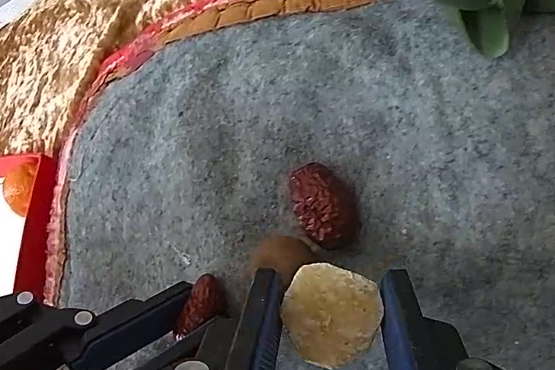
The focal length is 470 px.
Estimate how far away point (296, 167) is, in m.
0.170
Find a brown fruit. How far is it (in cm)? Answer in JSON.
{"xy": [325, 208], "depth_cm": 15.0}
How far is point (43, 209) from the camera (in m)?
0.217
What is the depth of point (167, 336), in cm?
17.6
